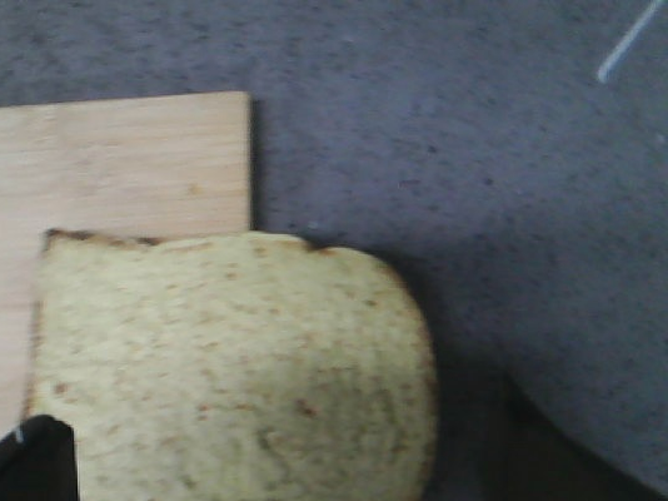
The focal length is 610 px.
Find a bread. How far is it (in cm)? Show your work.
Pixel: (240, 378)
Edge pixels: (28, 402), (434, 404)
Size in the image = sqrt((434 - 28)^2 + (404 - 402)^2) = 406 px
Real size ≈ 14.2 cm
Distance from the camera = focal length * real size / size in the image = 610 * 14.2 / 406 = 21.3 cm
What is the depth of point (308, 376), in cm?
21.5
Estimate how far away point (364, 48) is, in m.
0.281
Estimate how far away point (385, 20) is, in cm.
28.4
